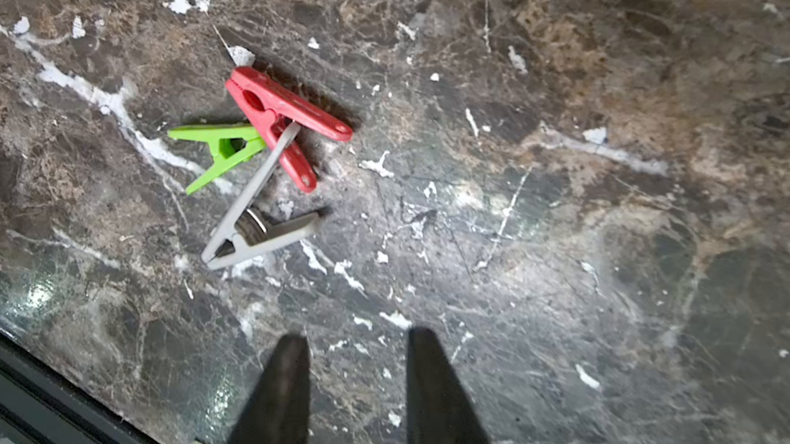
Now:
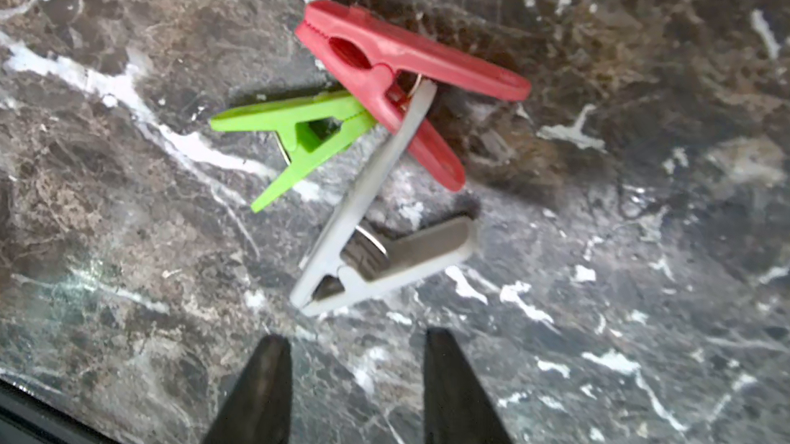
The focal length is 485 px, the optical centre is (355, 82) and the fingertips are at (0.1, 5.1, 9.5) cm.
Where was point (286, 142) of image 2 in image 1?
[212, 150]
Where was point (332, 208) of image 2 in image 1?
[236, 198]
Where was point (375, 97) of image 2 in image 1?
[265, 129]
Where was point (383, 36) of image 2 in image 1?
[273, 93]
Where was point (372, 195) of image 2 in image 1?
[256, 190]
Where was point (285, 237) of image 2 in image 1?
[207, 217]
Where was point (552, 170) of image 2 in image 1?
[366, 188]
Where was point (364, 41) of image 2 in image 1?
[262, 94]
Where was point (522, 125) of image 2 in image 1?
[351, 158]
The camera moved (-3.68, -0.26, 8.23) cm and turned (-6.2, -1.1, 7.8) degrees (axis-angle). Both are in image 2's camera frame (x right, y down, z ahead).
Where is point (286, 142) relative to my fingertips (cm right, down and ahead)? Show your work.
In image 1: (212, 150)
Lens distortion: small
With the camera's turn undone = (212, 150) rotated by (6.2, 1.1, -7.8) degrees = (230, 115)
Disparity in x = 230 − 286 = -56 px
Pixels from centre = 230 − 355 = -125 px
Depth = (focal length × move right − pixels from centre × move ahead) / disparity = (485 × (-3.68) − (-125) × 8.23) / (-56) = (-1784.8 − (-1028.75)) / (-56) = -756.05 / (-56) = 13.5 cm
Right of the camera ≈ -1.9 cm
Down from the camera ≈ 1.5 cm
From the fingertips = (right, down, depth) − fingertips = (-1.9, 1.5, 13.5) − (0.1, 5.1, 9.5) = (-2.0, -3.6, 4.0) cm
Would closing now pinch that exact spot? no
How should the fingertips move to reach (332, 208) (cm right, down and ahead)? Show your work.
In image 1: (236, 198)
Lens distortion: small
With the camera's turn undone = (236, 198) rotated by (6.2, 1.1, -7.8) degrees = (261, 157)
Disparity in x = 261 − 332 = -71 px
Pixels from centre = 261 − 355 = -94 px
Depth = (focal length × move right − pixels from centre × move ahead) / disparity = (485 × (-3.68) − (-94) × 8.23) / (-71) = (-1784.8 − (-773.62)) / (-71) = -1011.18 / (-71) = 14.2 cm
Right of the camera ≈ -0.7 cm
Down from the camera ≈ 3.4 cm
From the fingertips = (right, down, depth) − fingertips = (-0.7, 3.4, 14.2) − (0.1, 5.1, 9.5) = (-0.8, -1.7, 4.7) cm
Would closing now pinch that exact spot? no
